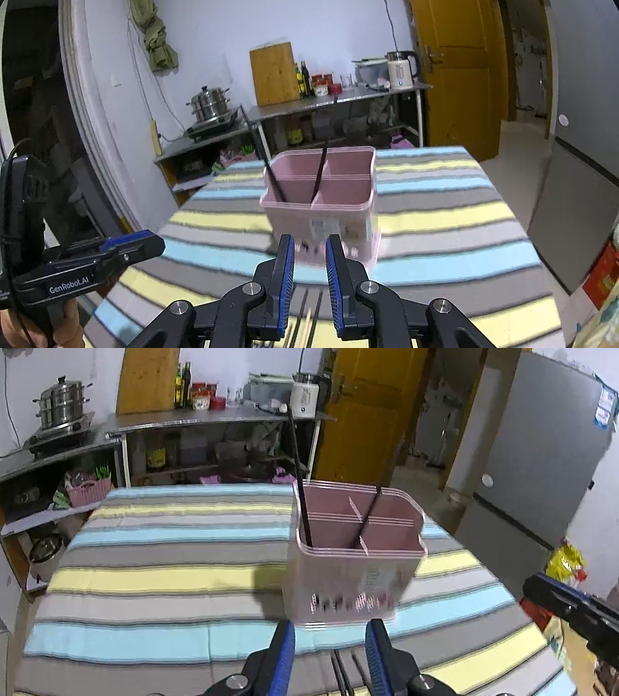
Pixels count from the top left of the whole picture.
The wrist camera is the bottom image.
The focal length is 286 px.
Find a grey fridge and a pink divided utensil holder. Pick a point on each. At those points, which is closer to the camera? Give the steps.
Grey fridge: at (541, 445), depth ≈ 86.9 cm
Pink divided utensil holder: at (356, 569), depth ≈ 29.0 cm
Comparison: 29.0 < 86.9
Answer: pink divided utensil holder
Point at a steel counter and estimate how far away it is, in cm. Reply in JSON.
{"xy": [185, 421], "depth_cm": 98.9}
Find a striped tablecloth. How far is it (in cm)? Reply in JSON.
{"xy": [148, 579], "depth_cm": 32.2}
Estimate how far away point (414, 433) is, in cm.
337.8
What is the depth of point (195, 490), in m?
0.56
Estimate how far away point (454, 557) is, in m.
0.51
